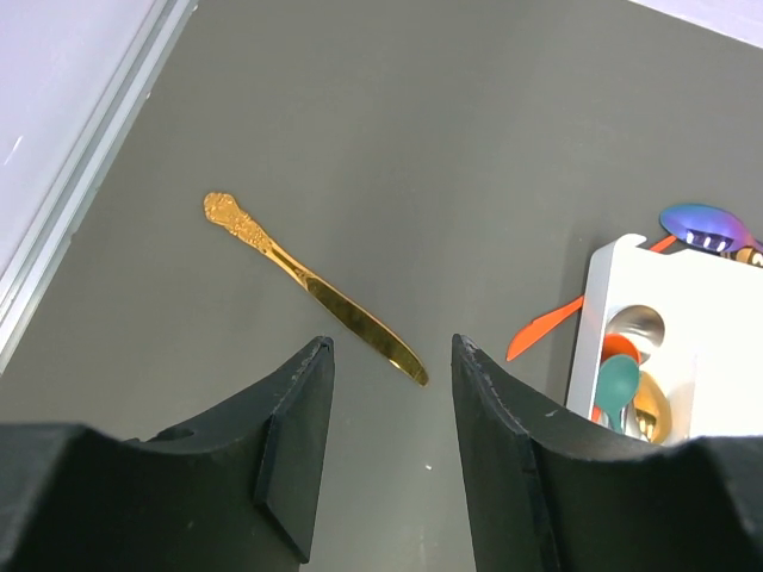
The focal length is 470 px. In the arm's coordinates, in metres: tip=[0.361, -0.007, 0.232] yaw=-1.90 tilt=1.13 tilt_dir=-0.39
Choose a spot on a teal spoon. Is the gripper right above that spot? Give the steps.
Teal spoon: pixel (618, 374)
Spot straight below the gripper: (361, 383)
Gap right in the picture ≈ 0.185 m
Gap up in the picture ≈ 0.005 m
Picture right, in the arm's axes = (cos(yaw), sin(yaw)) = (cos(-1.90), sin(-1.90)) = (-0.323, -0.946)
Picture up, in the arm's axes = (-sin(yaw), cos(yaw)) = (0.946, -0.323)
Move = gap right · picture right + gap up · picture up = 0.185 · (-0.323, -0.946) + 0.005 · (0.946, -0.323) = (-0.055, -0.177) m
Goal = tip + move = (0.361, -0.007) + (-0.055, -0.177) = (0.306, -0.184) m
Distance to move = √((-0.055)² + (-0.177)²) = 0.185 m
Lined up (within 0.02 m)? 0.185 ≥ 0.02, so no
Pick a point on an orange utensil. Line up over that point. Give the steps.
Orange utensil: pixel (550, 321)
Spot straight below the gripper: (361, 383)
Gap right in the picture ≈ 0.152 m
Gap up in the picture ≈ 0.050 m
Picture right, in the arm's axes = (cos(yaw), sin(yaw)) = (cos(-1.90), sin(-1.90)) = (-0.323, -0.946)
Picture up, in the arm's axes = (-sin(yaw), cos(yaw)) = (0.946, -0.323)
Move = gap right · picture right + gap up · picture up = 0.152 · (-0.323, -0.946) + 0.050 · (0.946, -0.323) = (-0.002, -0.160) m
Goal = tip + move = (0.361, -0.007) + (-0.002, -0.160) = (0.359, -0.167) m
Distance to move = √((-0.002)² + (-0.160)²) = 0.160 m
Lined up to begin with (within 0.02 m)? 0.160 ≥ 0.02, so no
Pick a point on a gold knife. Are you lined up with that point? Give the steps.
Gold knife: pixel (223, 211)
Spot straight below the gripper: (361, 383)
Gap right in the picture ≈ -0.112 m
Gap up in the picture ≈ 0.135 m
Picture right, in the arm's axes = (cos(yaw), sin(yaw)) = (cos(-1.90), sin(-1.90)) = (-0.323, -0.946)
Picture up, in the arm's axes = (-sin(yaw), cos(yaw)) = (0.946, -0.323)
Move = gap right · picture right + gap up · picture up = -0.112 · (-0.323, -0.946) + 0.135 · (0.946, -0.323) = (0.164, 0.062) m
Goal = tip + move = (0.361, -0.007) + (0.164, 0.062) = (0.525, 0.055) m
Distance to move = √(0.164² + 0.062²) = 0.175 m
Lined up (within 0.02 m)? 0.175 ≥ 0.02, so no
